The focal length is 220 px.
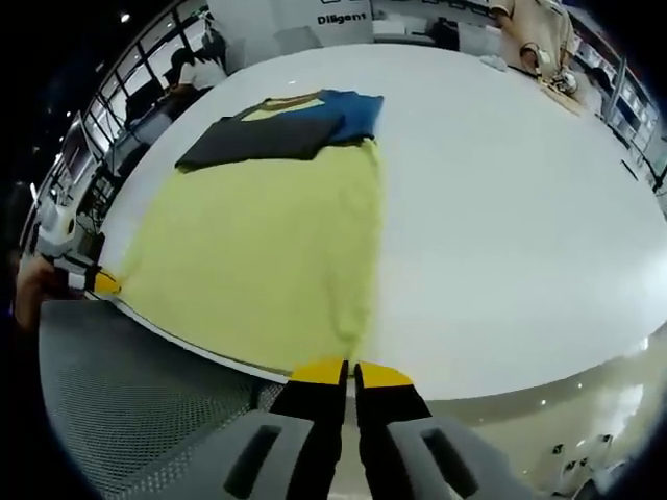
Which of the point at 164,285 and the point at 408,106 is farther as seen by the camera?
the point at 408,106

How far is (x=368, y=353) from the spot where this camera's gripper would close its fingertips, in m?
0.01

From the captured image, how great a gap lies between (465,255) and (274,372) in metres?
0.17

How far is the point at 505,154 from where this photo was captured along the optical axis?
0.675 feet

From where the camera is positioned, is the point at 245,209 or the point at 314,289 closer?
the point at 314,289

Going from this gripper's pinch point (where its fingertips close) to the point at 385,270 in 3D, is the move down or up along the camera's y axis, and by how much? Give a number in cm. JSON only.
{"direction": "up", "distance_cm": 4.9}

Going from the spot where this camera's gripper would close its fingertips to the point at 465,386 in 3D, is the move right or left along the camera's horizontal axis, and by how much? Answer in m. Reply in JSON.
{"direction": "right", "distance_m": 0.071}

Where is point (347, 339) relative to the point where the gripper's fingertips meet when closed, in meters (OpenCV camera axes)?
(-0.010, -0.002, 0.017)

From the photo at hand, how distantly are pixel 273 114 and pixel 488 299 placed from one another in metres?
0.40

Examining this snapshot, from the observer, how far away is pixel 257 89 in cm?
42.3

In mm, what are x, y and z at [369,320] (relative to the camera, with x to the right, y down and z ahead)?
(16, 41, 148)

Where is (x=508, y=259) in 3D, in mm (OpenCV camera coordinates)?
(138, -1, 151)

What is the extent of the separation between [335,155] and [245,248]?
0.455 ft

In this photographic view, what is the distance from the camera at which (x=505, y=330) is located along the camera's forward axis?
0.13m

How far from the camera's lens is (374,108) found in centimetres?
25.8

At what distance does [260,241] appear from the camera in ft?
0.62

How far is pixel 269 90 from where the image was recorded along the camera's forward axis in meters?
0.40

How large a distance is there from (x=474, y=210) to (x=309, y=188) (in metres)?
0.16

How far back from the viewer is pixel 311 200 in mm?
201

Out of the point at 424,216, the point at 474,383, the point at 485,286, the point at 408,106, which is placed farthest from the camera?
the point at 408,106

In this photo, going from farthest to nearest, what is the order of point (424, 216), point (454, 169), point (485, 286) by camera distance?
point (454, 169)
point (424, 216)
point (485, 286)

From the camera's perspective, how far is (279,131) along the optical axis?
0.26 metres

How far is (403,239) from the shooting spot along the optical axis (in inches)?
6.77

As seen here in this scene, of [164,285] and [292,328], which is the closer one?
[292,328]

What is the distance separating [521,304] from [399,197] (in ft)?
0.47

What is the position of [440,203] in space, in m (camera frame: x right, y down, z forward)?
(0.086, -0.053, 0.183)

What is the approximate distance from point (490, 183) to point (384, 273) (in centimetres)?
15.7
